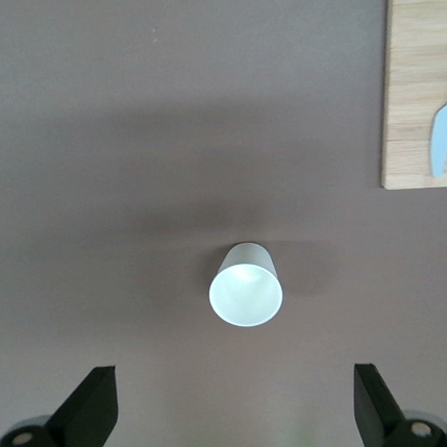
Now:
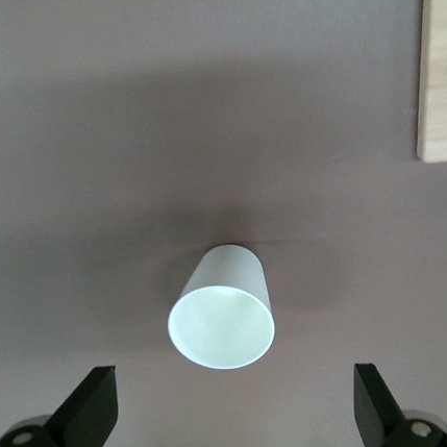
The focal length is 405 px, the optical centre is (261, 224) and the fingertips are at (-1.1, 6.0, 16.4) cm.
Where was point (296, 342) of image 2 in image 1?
[295, 322]
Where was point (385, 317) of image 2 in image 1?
[364, 304]
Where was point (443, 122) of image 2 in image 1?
[397, 163]
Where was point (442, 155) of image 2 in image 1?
[397, 185]
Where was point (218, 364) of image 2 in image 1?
[243, 323]
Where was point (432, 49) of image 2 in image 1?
[390, 117]
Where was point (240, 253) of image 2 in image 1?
[257, 248]
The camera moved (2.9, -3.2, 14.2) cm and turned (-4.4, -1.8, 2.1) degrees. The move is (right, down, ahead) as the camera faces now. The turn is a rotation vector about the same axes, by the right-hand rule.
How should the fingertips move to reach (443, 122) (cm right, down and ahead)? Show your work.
In image 1: (397, 163)
Lens distortion: small
Corrected for the turn = (397, 163) rotated by (4.4, 1.8, -2.1) degrees = (411, 125)
Shift in x = 411 − 443 = -32 px
Pixels from centre = 411 − 261 = 150 px
Depth = (focal length × move right − pixels from centre × move ahead) / shift = (405 × 2.9 − 150 × 14.2) / (-32) = (1174.5 − 2130) / (-32) = -955.5 / (-32) = 29.9 cm
Right of the camera = (x − centre x) × depth / focal length = (443 − 261) × 29.9 / 405 = 13.4 cm
Down from the camera = (y − centre y) × depth / focal length = (122 − 224) × 29.9 / 405 = -7.5 cm
Offset = (right, down, depth) − fingertips = (13.4, -7.5, 29.9) − (-1.1, 6.0, 16.4) = (14.5, -13.5, 13.5) cm
Between the fingers? no
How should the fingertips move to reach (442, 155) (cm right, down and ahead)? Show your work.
In image 1: (397, 185)
Lens distortion: small
Corrected for the turn = (397, 185) rotated by (4.4, 1.8, -2.1) degrees = (411, 147)
Shift in x = 411 − 442 = -31 px
Pixels from centre = 411 − 261 = 150 px
Depth = (focal length × move right − pixels from centre × move ahead) / shift = (405 × 2.9 − 150 × 14.2) / (-31) = (1174.5 − 2130) / (-31) = -955.5 / (-31) = 30.8 cm
Right of the camera = (x − centre x) × depth / focal length = (442 − 261) × 30.8 / 405 = 13.8 cm
Down from the camera = (y − centre y) × depth / focal length = (155 − 224) × 30.8 / 405 = -5.2 cm
Offset = (right, down, depth) − fingertips = (13.8, -5.2, 30.8) − (-1.1, 6.0, 16.4) = (14.9, -11.2, 14.4) cm
Between the fingers? no
